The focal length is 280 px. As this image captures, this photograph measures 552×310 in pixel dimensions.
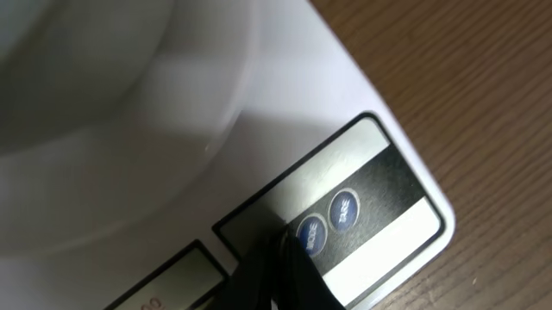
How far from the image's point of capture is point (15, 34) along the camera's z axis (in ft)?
0.279

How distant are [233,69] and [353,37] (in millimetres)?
60

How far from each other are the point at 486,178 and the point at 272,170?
9.7 cm

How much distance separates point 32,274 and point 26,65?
6.5cm

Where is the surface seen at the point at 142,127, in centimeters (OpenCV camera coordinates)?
(-4.3, -0.9, 8.8)

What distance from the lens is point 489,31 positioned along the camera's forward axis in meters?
0.123

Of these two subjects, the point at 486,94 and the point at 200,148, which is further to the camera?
the point at 486,94

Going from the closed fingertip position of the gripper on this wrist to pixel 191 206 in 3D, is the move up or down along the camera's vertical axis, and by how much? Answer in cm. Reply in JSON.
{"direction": "up", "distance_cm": 1.7}

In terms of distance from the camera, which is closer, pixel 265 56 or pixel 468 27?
pixel 265 56

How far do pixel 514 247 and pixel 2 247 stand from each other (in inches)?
7.60

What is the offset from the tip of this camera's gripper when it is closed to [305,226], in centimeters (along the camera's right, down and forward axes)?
(1.1, -0.9, 0.3)

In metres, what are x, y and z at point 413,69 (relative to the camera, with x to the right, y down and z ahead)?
(0.059, -0.037, 0.121)

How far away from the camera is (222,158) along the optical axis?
0.093m

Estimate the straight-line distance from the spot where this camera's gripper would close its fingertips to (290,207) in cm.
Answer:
1.6

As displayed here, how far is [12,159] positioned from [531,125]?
200 millimetres

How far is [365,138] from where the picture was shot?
0.098 m

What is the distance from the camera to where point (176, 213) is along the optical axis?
92 millimetres

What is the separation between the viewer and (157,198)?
8.9 cm

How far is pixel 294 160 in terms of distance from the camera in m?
0.096

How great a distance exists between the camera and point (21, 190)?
8.6 cm

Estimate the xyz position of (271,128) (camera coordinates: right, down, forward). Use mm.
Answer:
(-2, -9, 94)

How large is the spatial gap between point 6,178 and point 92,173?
2.6cm

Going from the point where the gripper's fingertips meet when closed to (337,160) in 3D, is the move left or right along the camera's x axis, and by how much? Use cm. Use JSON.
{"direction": "right", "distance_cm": 2.2}

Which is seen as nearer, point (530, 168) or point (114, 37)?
point (114, 37)

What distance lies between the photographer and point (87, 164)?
0.287ft
